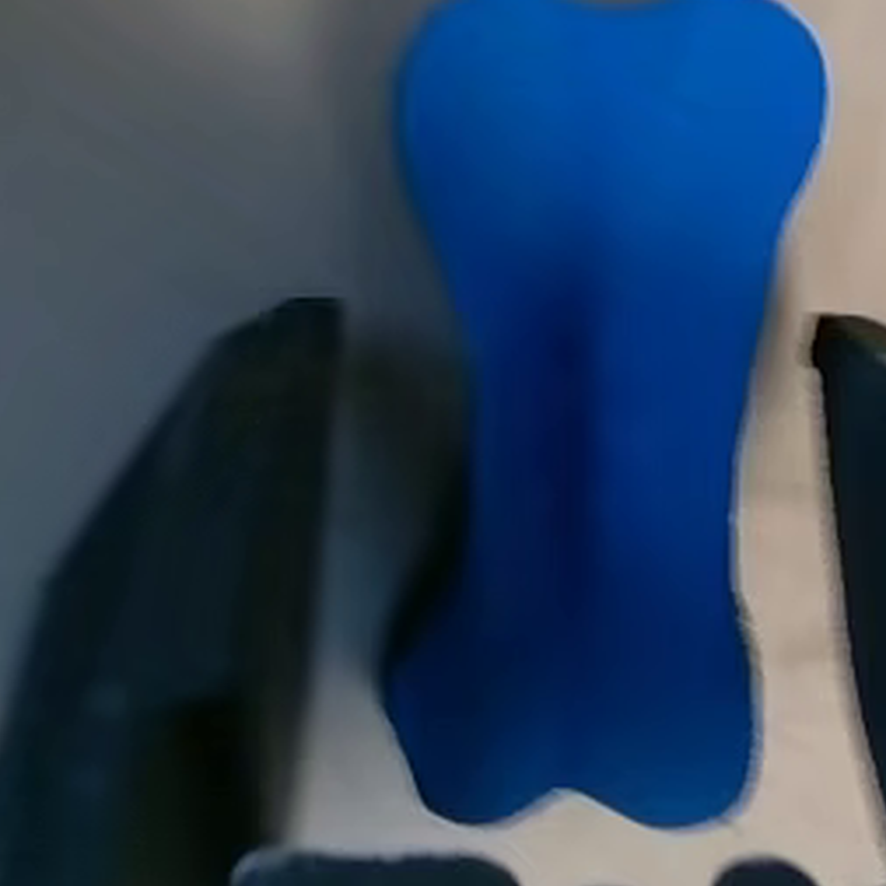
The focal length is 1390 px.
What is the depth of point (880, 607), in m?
0.101
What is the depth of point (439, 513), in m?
0.120
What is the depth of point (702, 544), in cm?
11.1
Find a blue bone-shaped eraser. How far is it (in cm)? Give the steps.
Position in the image: (604, 159)
Edges: (598, 795), (612, 7)
Span in pixels = √((612 - 598)² + (795 - 7)²) = 788 px
Actual span ≈ 6.3 cm
Depth = focal length × actual span / span in pixels = 1390 × 6.3 / 788 = 11.1 cm
